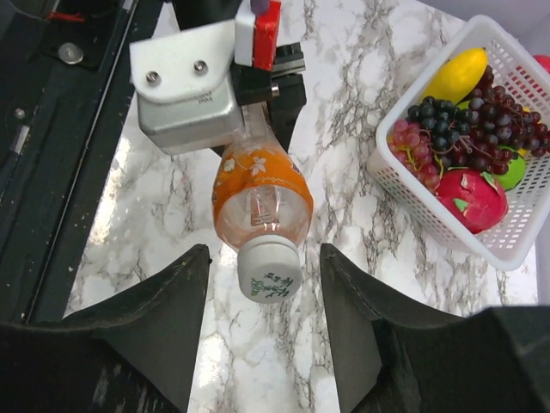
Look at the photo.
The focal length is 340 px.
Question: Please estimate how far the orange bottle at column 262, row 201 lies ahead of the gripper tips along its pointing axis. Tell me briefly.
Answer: The orange bottle at column 262, row 201: 29 mm.

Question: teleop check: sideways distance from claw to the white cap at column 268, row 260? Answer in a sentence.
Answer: I'd say 2 mm right.

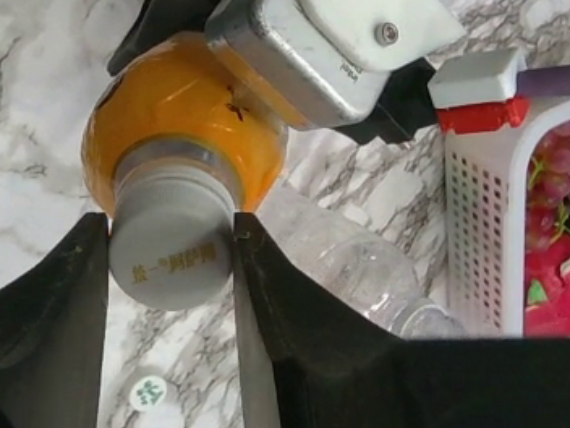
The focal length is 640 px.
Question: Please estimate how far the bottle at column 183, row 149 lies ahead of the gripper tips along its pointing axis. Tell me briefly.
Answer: The bottle at column 183, row 149: 18 mm.

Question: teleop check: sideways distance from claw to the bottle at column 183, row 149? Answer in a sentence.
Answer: I'd say 3 mm right.

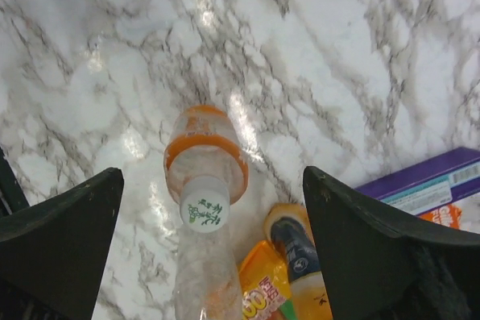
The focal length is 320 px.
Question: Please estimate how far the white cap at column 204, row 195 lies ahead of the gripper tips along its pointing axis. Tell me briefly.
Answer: The white cap at column 204, row 195: 7 mm.

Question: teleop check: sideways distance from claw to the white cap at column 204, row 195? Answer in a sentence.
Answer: I'd say 5 mm left.

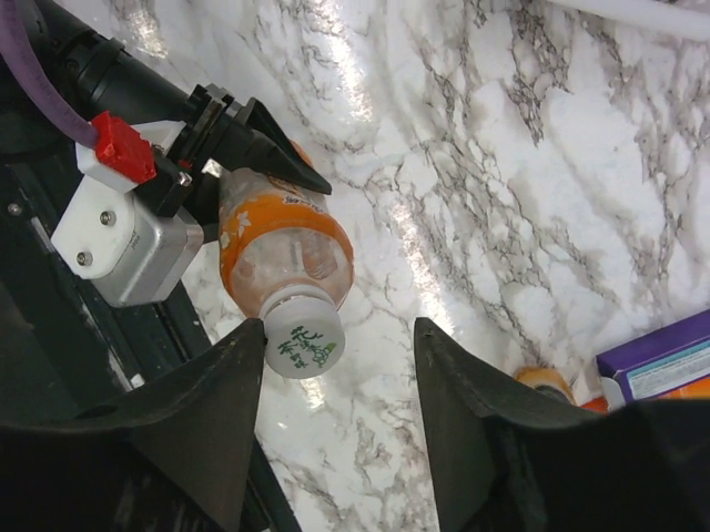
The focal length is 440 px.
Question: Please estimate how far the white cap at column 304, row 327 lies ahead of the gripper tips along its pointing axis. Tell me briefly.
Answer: The white cap at column 304, row 327: 5 mm.

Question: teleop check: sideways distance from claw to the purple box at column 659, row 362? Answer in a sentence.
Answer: I'd say 319 mm right.

